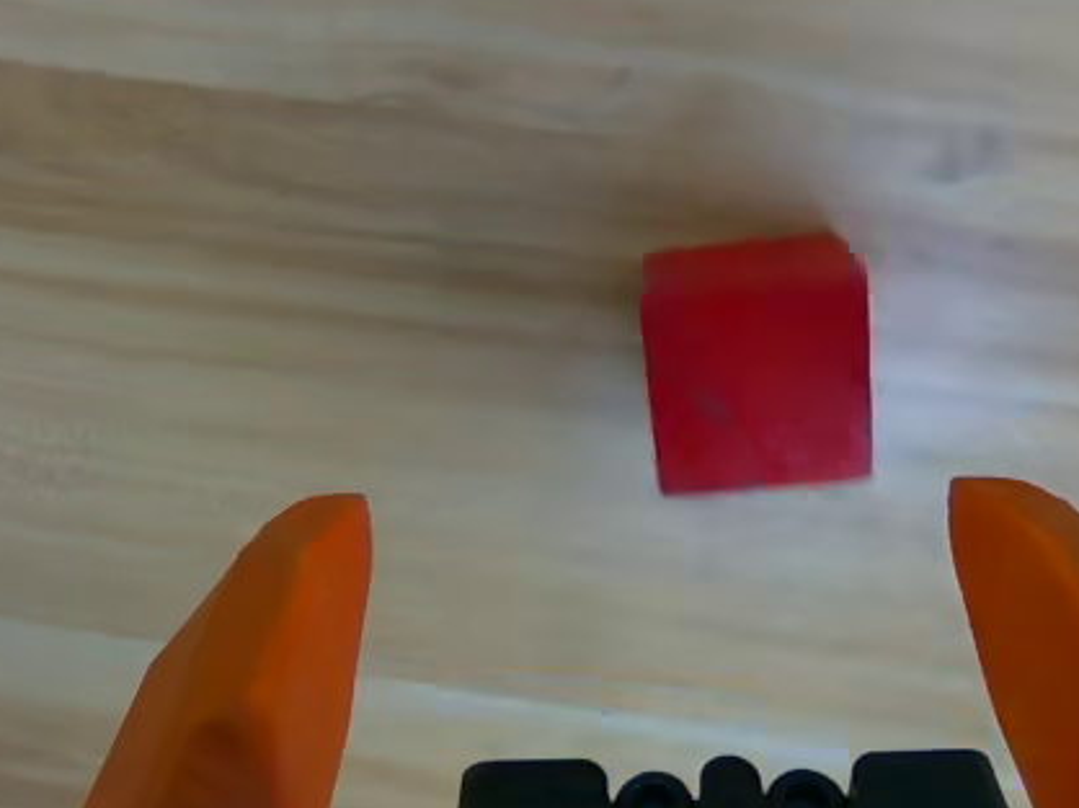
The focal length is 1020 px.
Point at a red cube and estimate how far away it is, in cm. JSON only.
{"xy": [760, 323], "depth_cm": 17.7}
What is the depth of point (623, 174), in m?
0.211
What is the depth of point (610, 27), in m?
0.201
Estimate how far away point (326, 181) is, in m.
0.217
